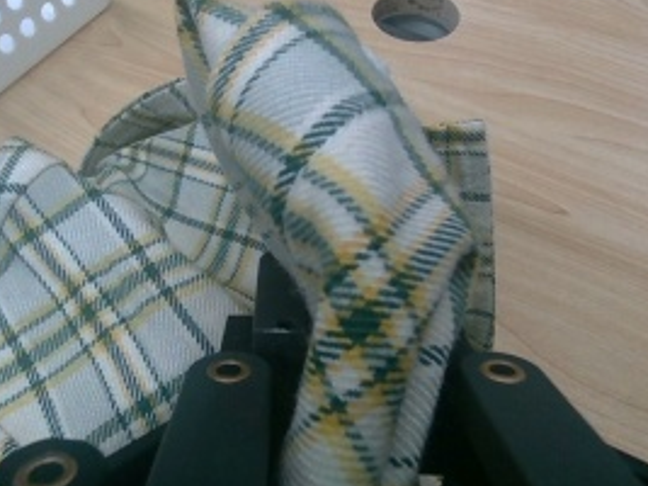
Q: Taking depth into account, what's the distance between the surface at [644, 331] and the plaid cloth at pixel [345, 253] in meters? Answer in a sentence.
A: The 3D distance between the surface at [644, 331] and the plaid cloth at pixel [345, 253] comes to 0.19 m.
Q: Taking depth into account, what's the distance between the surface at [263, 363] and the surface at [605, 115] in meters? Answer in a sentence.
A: The 3D distance between the surface at [263, 363] and the surface at [605, 115] comes to 0.26 m.
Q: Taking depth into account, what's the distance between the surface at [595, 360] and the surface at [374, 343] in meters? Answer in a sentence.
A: The 3D distance between the surface at [595, 360] and the surface at [374, 343] comes to 0.17 m.
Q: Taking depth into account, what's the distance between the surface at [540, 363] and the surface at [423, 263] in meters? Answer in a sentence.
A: The 3D distance between the surface at [540, 363] and the surface at [423, 263] comes to 0.15 m.
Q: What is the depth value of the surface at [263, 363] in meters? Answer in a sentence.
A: The range from the camera to the surface at [263, 363] is 0.08 m.
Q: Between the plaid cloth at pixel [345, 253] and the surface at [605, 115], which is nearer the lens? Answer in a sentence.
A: Comparing how far the surface at [605, 115] and the plaid cloth at pixel [345, 253] are from the camera, the nearer is the plaid cloth at pixel [345, 253].
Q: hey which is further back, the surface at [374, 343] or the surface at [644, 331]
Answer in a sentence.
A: Of the surface at [374, 343] and the surface at [644, 331], the camera is farther from the surface at [644, 331].
